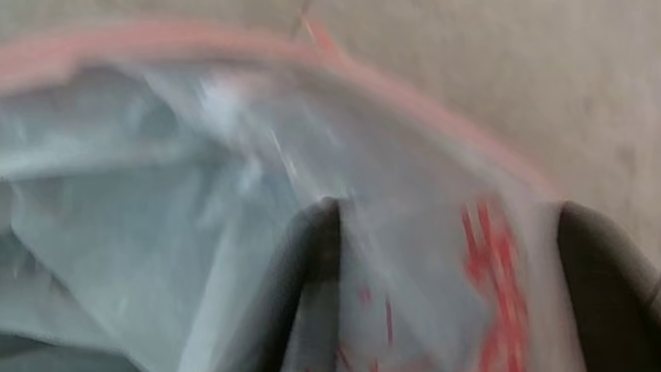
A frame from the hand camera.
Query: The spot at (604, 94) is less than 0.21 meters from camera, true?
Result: Nope.
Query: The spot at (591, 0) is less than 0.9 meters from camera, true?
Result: Yep.
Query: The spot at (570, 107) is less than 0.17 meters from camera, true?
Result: Nope.
